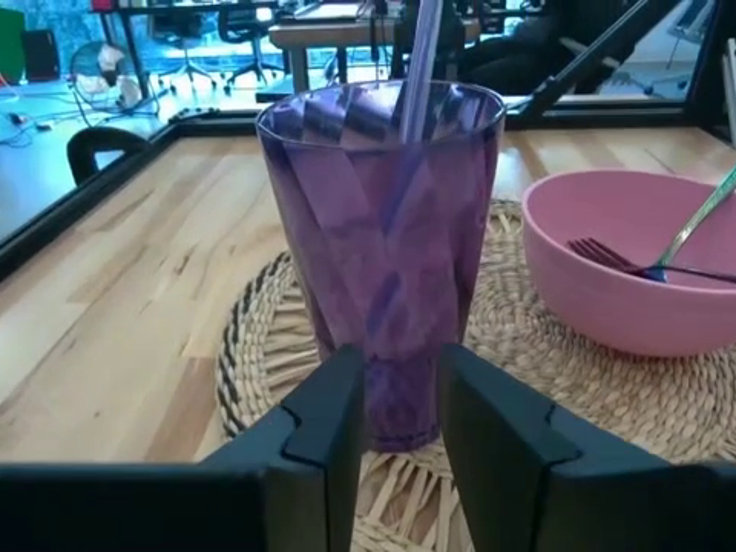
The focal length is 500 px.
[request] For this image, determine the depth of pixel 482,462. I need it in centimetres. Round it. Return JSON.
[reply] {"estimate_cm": 8}
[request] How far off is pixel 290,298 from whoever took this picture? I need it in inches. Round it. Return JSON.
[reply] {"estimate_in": 15}
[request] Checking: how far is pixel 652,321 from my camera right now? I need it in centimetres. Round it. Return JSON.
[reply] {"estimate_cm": 25}
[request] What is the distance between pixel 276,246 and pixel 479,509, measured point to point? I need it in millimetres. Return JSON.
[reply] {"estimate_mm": 387}
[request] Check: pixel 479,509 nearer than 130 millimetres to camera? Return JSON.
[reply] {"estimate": true}
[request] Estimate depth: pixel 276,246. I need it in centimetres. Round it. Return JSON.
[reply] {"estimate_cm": 45}
